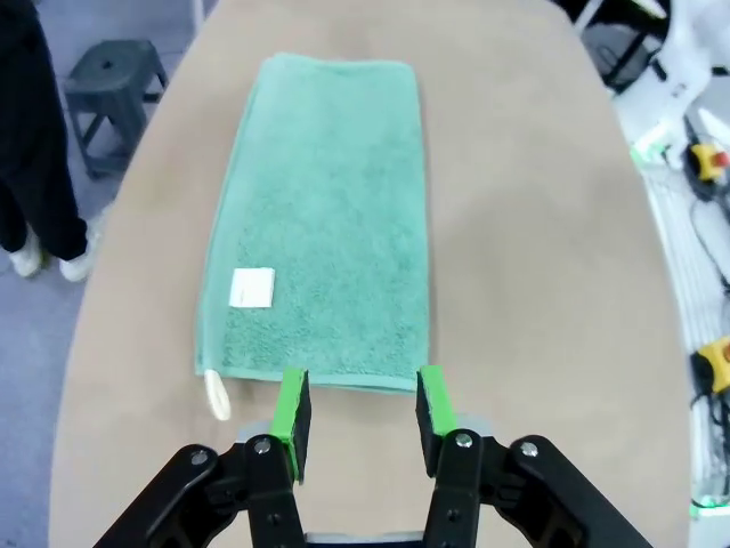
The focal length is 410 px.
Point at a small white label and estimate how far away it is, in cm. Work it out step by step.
Position in the image: (252, 289)
Edge pixels: (230, 288), (273, 288)
Size in pixels = 273 - 230 = 43 px
Physical size ≈ 3.2 cm
Distance from the camera = focal length × physical size / size in pixels = 410 × 3.2 / 43 = 30.5 cm
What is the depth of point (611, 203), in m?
0.427
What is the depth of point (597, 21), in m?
1.568
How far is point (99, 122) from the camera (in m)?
1.206
